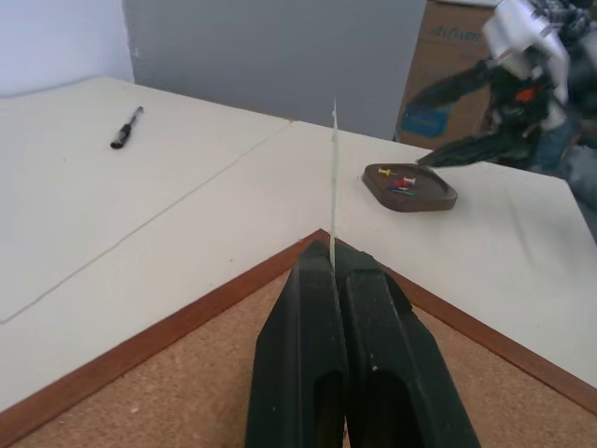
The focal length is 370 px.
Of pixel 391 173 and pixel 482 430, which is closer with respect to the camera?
pixel 482 430

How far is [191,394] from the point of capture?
0.185 metres

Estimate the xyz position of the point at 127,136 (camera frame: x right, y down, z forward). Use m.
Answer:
(-0.225, -0.119, 0.477)

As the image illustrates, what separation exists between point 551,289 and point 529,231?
0.304 ft

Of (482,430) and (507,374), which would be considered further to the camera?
(507,374)

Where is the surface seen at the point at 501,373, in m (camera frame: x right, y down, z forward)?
(0.118, 0.086, 0.211)

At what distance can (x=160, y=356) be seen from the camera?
202 mm

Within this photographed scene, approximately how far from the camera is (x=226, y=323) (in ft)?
0.742

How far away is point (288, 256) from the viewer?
0.283 meters

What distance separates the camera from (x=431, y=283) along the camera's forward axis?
0.290m

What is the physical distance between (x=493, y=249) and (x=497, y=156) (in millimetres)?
87

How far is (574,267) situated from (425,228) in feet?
0.435

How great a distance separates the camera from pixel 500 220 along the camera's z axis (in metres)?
0.383

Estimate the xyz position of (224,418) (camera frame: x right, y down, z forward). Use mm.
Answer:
(-36, 93, 177)

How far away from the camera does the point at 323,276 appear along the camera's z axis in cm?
7.1

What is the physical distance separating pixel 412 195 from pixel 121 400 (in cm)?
32.0

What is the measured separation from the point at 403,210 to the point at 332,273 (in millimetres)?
324

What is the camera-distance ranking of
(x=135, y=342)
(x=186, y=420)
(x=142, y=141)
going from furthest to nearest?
(x=142, y=141)
(x=135, y=342)
(x=186, y=420)

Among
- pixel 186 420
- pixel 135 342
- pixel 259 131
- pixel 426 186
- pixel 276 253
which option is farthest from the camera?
pixel 259 131

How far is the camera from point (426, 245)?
0.334m

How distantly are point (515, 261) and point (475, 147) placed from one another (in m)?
0.113

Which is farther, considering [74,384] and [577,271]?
[577,271]

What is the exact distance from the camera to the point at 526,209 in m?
0.412
